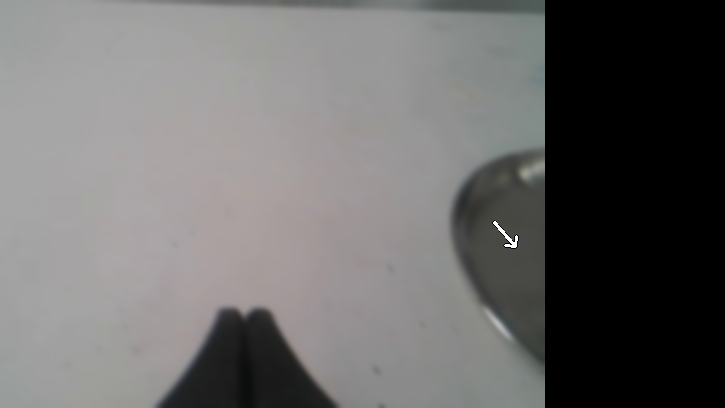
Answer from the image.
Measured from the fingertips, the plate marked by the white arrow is 27.5 cm away.
